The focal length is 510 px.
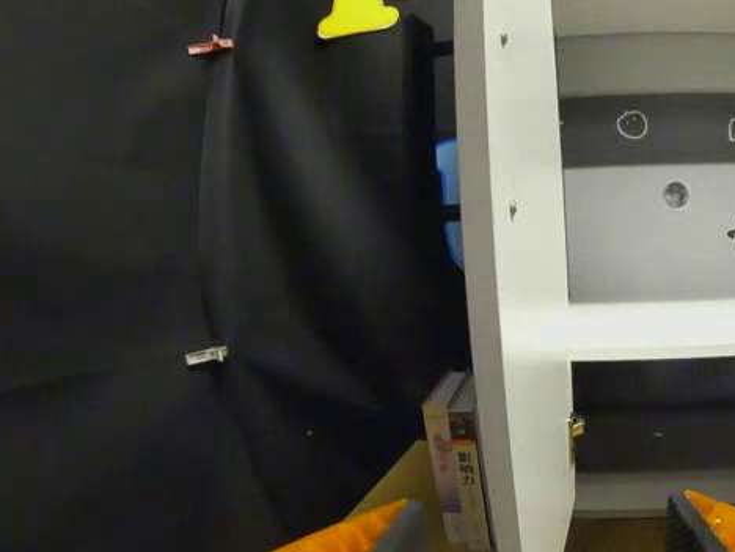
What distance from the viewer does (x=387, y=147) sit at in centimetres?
97.7

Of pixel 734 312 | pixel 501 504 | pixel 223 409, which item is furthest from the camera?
pixel 223 409

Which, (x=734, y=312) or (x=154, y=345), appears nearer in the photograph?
(x=734, y=312)

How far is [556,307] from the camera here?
14.54 inches

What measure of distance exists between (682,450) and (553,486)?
0.923 feet

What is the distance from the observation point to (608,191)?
648mm

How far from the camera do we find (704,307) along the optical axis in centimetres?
51.6

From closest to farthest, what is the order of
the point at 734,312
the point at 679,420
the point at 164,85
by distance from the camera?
1. the point at 734,312
2. the point at 679,420
3. the point at 164,85

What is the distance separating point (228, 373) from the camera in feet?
3.53

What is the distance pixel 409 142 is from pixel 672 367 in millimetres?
668

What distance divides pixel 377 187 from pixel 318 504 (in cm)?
84.6

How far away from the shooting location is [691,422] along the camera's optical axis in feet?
1.80

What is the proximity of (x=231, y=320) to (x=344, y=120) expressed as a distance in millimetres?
526

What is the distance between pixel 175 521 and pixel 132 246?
615mm

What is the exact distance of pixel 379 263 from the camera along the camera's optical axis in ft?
3.31

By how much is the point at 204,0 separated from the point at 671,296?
1.17m

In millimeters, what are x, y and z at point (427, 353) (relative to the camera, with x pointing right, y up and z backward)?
(118, -176, -1002)

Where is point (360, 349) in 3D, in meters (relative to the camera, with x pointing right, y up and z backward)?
(-0.019, -0.173, -1.046)

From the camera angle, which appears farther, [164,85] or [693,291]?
[164,85]

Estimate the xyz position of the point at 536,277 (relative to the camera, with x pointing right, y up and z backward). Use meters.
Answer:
(0.102, -0.001, -0.291)

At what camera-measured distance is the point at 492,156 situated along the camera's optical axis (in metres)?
0.21

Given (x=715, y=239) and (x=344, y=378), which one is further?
(x=344, y=378)

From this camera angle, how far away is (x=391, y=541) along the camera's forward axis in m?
0.12
